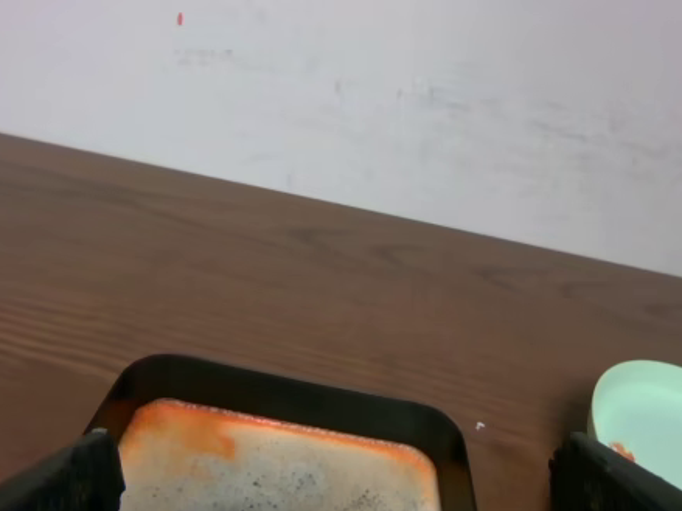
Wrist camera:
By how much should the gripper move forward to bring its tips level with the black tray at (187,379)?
Ignoring sideways offset, the black tray at (187,379) is ahead of the fingertips along the tool axis by 6.5 inches.
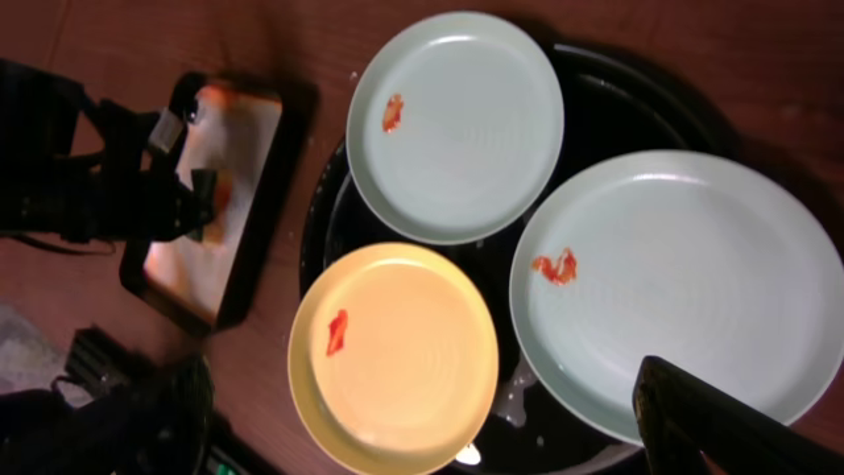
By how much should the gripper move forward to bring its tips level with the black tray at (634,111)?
Ignoring sideways offset, the black tray at (634,111) is ahead of the fingertips along the tool axis by 10.0 inches.
